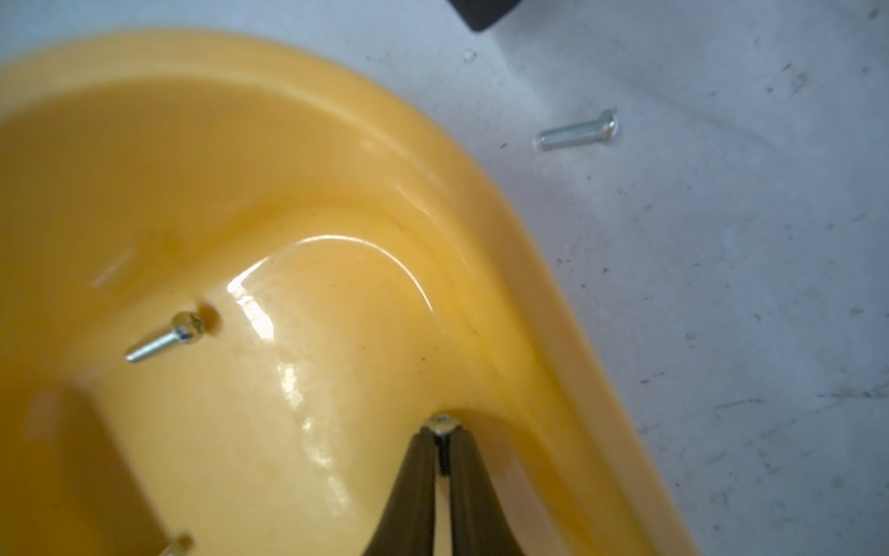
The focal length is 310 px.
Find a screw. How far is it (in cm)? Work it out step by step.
Pixel: (186, 325)
Edges: (130, 346), (203, 321)
Apparent size = sqrt((203 - 130)^2 + (346 - 321)^2) = 77 px
True size: about 2.3 cm
Distance = focal length * true size / apparent size = 310 * 2.3 / 77 = 9.3 cm
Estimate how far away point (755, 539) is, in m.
0.111
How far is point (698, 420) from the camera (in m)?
0.110
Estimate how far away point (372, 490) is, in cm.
9.9
